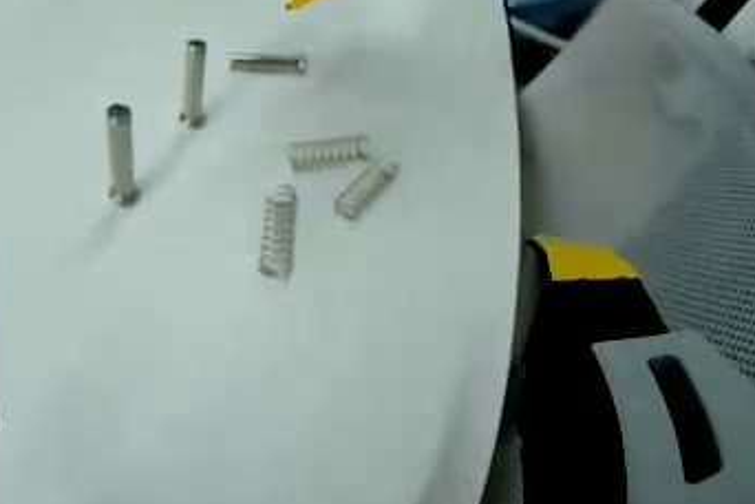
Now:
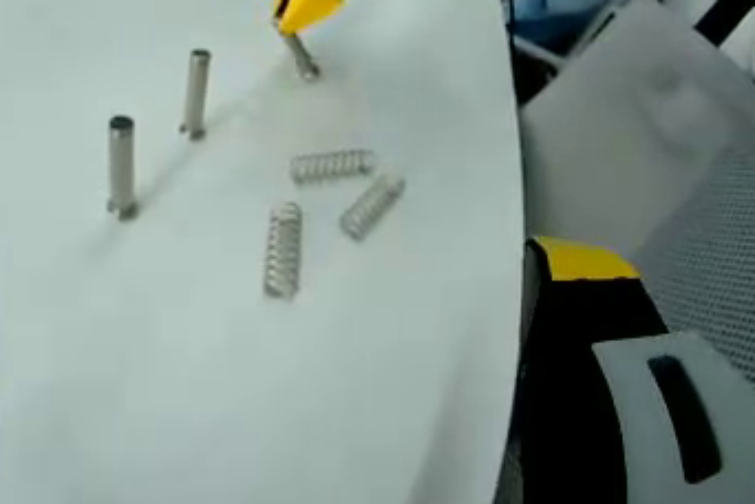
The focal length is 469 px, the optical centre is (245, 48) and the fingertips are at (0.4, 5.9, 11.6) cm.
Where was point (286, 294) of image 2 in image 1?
[281, 274]
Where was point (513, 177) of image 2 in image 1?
[510, 160]
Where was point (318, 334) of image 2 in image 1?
[315, 319]
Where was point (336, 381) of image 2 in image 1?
[331, 361]
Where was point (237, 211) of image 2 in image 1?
[233, 195]
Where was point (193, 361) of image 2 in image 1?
[190, 343]
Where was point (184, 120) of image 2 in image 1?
[183, 109]
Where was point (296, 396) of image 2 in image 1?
[291, 377]
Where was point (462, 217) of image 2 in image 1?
[458, 202]
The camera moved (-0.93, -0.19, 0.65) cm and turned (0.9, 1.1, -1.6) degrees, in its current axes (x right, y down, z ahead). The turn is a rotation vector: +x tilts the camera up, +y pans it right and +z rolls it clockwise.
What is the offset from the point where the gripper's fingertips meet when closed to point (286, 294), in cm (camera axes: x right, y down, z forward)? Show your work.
Match in image 1: (281, 274)
Lens distortion: too large to triangulate
Depth by eye ≈ 19.7 cm
Right of the camera ≈ 1.9 cm
Down from the camera ≈ 11.5 cm
Offset = (right, down, depth) - fingertips = (1.9, 11.5, 19.7) - (0.4, 5.9, 11.6) = (1.5, 5.6, 8.1) cm
Between the fingers? no
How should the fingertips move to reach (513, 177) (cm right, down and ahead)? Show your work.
Match in image 1: (510, 160)
Lens distortion: too large to triangulate
Depth by eye ≈ 29.5 cm
Right of the camera ≈ 19.7 cm
Down from the camera ≈ 9.6 cm
Offset = (right, down, depth) - fingertips = (19.7, 9.6, 29.5) - (0.4, 5.9, 11.6) = (19.3, 3.7, 17.9) cm
Between the fingers? no
